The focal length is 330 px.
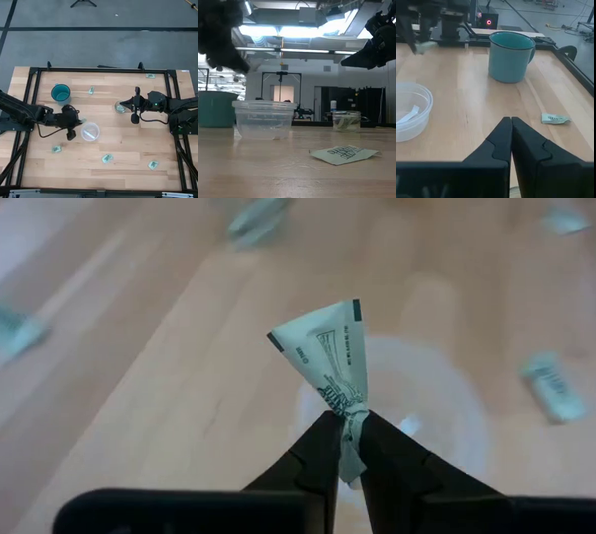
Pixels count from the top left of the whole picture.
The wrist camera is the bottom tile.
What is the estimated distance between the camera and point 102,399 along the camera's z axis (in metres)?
0.229

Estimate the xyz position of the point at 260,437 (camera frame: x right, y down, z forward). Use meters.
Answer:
(-0.025, 0.049, 0.224)

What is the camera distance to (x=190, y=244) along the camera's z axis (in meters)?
0.314

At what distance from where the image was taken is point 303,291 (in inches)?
11.60

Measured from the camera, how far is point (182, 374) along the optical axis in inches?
9.59

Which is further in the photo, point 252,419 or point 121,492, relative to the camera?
point 252,419

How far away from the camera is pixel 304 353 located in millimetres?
107

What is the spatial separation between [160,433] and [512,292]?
0.339 m

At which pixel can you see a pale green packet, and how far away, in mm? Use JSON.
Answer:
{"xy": [333, 365], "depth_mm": 106}

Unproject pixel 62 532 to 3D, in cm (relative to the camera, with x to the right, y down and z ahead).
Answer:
(-2.7, 1.9, 3.8)

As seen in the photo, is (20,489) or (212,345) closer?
(20,489)

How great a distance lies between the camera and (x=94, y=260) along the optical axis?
29.4cm

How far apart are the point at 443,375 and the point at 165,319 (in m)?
0.229

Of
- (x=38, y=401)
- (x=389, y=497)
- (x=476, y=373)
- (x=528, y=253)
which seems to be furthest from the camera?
(x=528, y=253)

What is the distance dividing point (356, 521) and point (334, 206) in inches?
12.49

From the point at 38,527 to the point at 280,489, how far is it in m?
0.206

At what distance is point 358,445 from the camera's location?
9.4 centimetres

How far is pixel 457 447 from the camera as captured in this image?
230mm
